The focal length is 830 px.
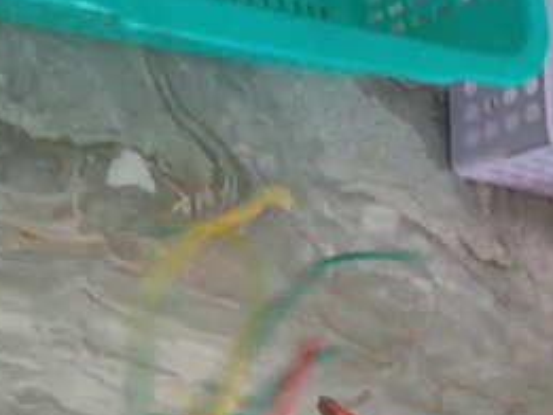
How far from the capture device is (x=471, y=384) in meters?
0.434

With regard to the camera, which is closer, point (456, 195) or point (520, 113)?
point (520, 113)

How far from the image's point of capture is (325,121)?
0.420 meters

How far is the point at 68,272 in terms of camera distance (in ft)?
1.114

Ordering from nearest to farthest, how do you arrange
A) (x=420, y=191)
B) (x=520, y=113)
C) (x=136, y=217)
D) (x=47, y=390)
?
(x=47, y=390), (x=136, y=217), (x=520, y=113), (x=420, y=191)

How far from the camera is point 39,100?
0.347m

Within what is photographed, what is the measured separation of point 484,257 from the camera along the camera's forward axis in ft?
1.500

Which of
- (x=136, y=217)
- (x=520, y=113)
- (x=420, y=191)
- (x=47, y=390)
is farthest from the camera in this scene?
(x=420, y=191)

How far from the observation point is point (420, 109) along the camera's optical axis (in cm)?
45.5

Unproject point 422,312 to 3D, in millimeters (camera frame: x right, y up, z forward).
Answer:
(76, -54, 427)

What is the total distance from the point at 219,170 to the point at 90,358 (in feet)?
0.330

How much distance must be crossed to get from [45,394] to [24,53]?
0.136 m

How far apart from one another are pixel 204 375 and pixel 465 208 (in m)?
0.181

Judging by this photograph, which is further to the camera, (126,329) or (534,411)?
(534,411)

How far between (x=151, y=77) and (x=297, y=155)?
0.264 feet

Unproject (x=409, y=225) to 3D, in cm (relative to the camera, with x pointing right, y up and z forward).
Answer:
(7.0, -0.9, 43.4)

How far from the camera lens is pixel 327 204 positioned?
41.0 centimetres

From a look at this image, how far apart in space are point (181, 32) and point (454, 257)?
0.774 feet

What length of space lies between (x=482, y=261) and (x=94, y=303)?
21.8 centimetres

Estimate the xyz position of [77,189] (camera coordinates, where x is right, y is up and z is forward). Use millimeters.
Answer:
(-80, 8, 348)

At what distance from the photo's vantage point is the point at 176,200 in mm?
369

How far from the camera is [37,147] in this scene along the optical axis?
34.3 cm
